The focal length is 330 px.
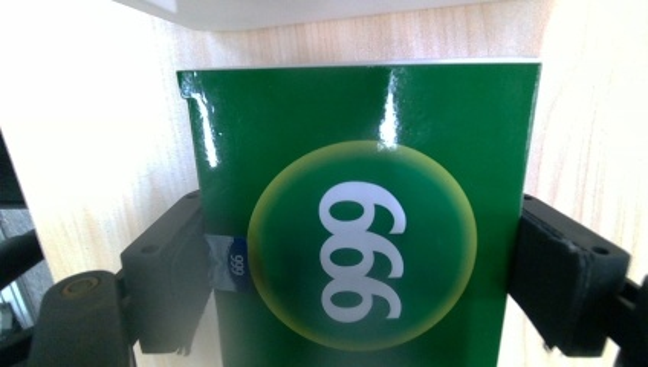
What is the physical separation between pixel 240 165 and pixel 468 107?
0.165 feet

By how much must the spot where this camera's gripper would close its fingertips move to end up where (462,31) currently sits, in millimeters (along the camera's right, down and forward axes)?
(49, -70, 26)

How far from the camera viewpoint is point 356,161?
72 mm

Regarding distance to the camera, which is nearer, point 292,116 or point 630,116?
point 292,116

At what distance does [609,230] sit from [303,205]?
6.41 inches

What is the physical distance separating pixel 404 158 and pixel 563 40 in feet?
0.390

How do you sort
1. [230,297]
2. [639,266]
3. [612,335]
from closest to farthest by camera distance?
[612,335] < [230,297] < [639,266]

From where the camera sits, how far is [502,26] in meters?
0.137

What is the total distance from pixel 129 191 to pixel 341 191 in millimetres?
134

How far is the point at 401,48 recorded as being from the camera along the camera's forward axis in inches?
5.57

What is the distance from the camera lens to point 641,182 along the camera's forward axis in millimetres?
150

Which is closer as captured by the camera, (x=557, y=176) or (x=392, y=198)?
(x=392, y=198)

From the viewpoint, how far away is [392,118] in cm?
6.9

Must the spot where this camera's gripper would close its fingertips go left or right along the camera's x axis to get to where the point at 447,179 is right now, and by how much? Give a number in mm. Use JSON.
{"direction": "right", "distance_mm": 18}

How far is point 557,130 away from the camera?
0.146 m

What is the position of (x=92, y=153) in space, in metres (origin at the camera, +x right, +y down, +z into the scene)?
(-0.112, -0.014, 0.160)

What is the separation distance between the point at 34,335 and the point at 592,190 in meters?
0.198

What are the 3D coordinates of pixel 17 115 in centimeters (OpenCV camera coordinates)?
(-14.5, -3.2, 15.7)

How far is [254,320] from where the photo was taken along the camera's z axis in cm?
8.4

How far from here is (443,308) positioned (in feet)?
0.261

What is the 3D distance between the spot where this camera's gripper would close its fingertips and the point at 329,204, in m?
0.039

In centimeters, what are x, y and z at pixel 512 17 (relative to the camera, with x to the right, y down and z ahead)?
(7.8, -6.8, 13.6)

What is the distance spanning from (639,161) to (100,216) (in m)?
0.257

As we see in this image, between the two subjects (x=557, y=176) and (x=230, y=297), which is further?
(x=557, y=176)

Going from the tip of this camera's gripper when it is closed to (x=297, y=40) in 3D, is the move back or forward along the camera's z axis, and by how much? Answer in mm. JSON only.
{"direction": "forward", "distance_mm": 30}

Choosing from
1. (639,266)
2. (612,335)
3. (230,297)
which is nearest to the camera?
(612,335)

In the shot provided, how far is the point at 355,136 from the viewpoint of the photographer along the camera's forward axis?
0.071 meters
